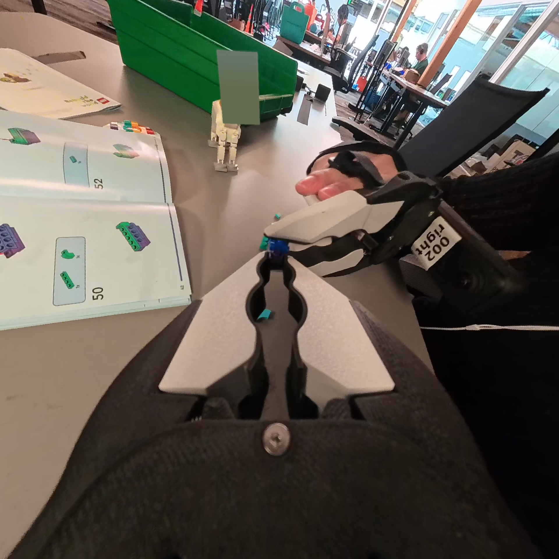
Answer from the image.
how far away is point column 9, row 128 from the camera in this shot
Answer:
Point column 9, row 128 lies at roughly 0.210 m from the camera.
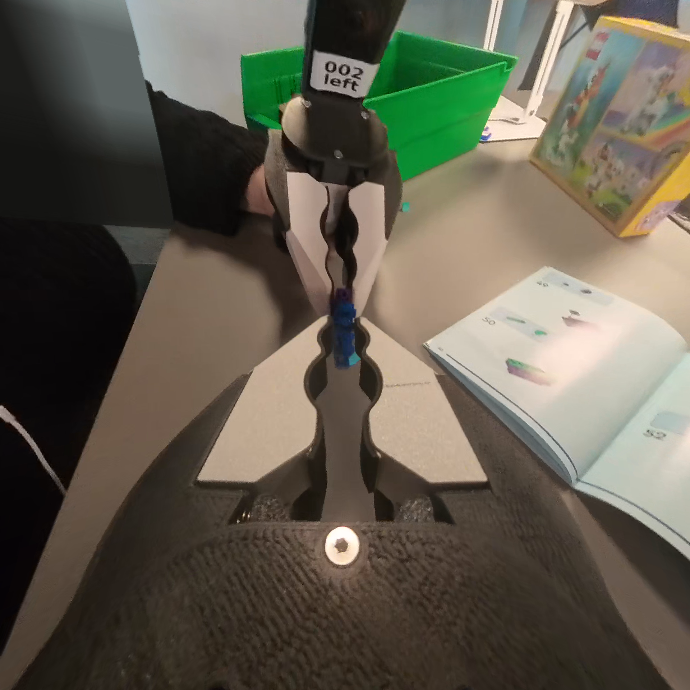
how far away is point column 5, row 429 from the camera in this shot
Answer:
Point column 5, row 429 lies at roughly 0.165 m from the camera.
